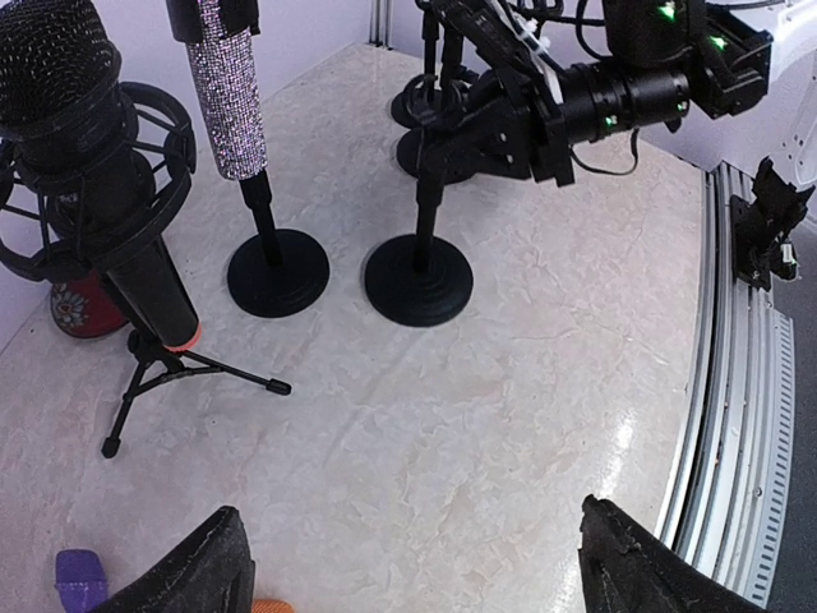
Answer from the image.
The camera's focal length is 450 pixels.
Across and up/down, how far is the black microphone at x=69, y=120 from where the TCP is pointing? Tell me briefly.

I'd say 10.5 cm to the left and 9.3 cm up.

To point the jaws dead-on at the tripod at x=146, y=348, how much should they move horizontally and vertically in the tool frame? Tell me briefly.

Go 21.8 cm to the left and 8.8 cm down.

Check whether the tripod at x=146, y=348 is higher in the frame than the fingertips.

Yes.

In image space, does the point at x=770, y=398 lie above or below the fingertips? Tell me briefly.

The point at x=770, y=398 appears above the fingertips in the photo.

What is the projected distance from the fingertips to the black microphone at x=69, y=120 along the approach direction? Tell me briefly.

5.5 cm forward.

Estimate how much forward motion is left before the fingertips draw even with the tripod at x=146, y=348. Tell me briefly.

About 21.9 cm, forward only.

